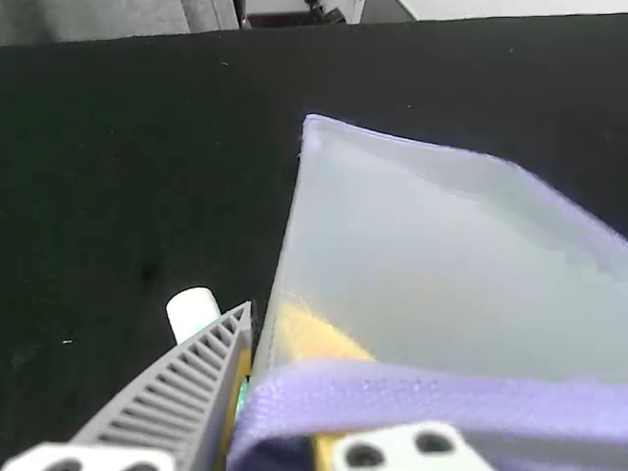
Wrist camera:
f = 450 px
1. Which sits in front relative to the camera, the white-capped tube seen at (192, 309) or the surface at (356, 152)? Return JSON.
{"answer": "white-capped tube seen at (192, 309)"}
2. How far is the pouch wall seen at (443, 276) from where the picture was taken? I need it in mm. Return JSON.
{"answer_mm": 210}
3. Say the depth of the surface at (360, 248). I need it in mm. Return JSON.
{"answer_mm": 214}
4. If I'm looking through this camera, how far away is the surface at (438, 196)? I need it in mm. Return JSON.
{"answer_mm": 240}
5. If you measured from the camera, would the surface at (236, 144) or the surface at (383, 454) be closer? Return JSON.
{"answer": "surface at (383, 454)"}
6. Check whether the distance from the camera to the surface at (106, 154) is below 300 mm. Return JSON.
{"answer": true}
